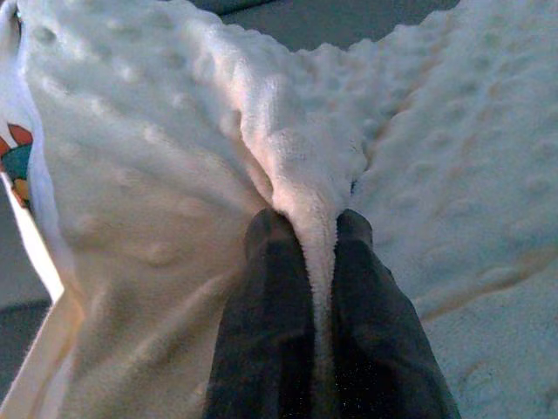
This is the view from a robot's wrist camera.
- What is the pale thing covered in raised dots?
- It is a soft, plush cloth that looks like a blanket.
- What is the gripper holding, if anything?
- A pinched fold of fabric
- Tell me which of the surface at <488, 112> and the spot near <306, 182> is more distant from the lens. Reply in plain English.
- I'd go with the surface at <488, 112>.
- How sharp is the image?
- Somewhat soft and grainy
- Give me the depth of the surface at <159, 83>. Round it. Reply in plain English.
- Roughly 12 cm from the viewpoint.
